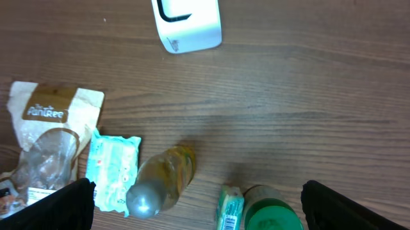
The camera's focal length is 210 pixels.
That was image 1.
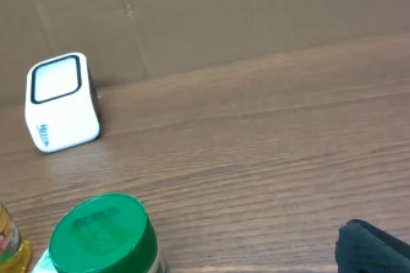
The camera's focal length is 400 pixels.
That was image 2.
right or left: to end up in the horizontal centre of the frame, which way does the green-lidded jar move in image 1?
left
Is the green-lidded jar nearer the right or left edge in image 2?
left
